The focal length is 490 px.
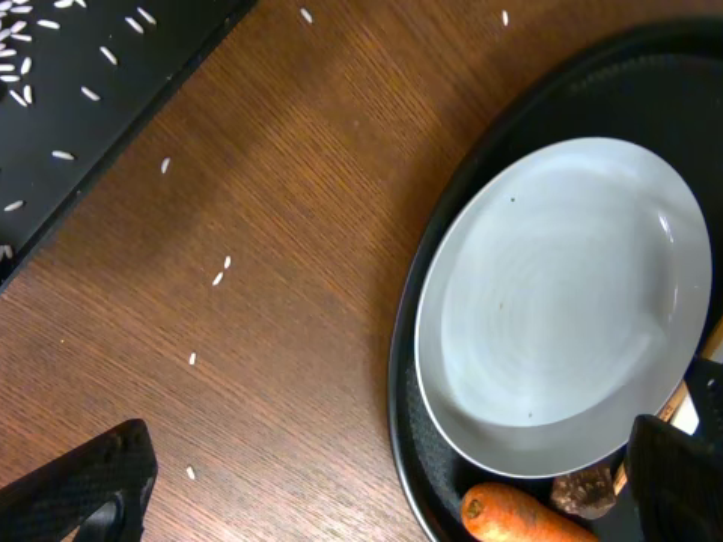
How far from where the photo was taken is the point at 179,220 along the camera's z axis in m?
0.213

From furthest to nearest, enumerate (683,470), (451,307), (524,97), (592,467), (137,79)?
(592,467), (451,307), (524,97), (137,79), (683,470)

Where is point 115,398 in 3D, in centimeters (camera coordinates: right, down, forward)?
(-10.8, 5.6, 22.2)

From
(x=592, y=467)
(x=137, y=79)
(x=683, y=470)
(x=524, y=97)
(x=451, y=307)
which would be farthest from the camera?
(x=592, y=467)

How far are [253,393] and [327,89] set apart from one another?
5.72 inches

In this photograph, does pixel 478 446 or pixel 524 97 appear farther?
pixel 478 446

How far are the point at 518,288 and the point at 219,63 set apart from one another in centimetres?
18.0

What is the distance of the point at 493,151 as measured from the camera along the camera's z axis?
227mm

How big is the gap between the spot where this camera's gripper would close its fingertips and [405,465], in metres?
0.166

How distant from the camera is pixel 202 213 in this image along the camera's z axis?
0.215m

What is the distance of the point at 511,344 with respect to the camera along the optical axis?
266 mm

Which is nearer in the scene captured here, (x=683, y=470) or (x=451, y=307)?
(x=683, y=470)

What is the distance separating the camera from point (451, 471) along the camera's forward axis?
27.1 cm

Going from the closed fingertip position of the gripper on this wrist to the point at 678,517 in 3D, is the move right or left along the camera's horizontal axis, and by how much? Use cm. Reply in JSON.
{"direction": "right", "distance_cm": 4.7}

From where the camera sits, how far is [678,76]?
25.7 cm

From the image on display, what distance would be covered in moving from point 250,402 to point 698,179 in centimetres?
28.3

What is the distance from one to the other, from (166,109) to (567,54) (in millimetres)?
194

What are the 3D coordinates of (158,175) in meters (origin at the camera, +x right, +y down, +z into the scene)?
(-0.083, -0.039, 0.207)

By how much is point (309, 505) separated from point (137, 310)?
0.443ft

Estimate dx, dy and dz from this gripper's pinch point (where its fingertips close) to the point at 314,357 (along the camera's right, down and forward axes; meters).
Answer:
(-0.029, 0.009, 0.148)

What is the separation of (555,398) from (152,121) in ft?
0.834

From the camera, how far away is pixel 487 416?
27.2cm

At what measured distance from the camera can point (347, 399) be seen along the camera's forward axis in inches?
9.96

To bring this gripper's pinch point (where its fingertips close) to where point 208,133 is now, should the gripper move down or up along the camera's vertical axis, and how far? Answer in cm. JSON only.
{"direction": "up", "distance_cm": 9.1}

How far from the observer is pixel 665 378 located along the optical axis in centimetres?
28.6

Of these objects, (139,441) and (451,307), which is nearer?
(139,441)

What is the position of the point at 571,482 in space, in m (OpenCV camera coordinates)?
(0.130, 0.131, 0.291)
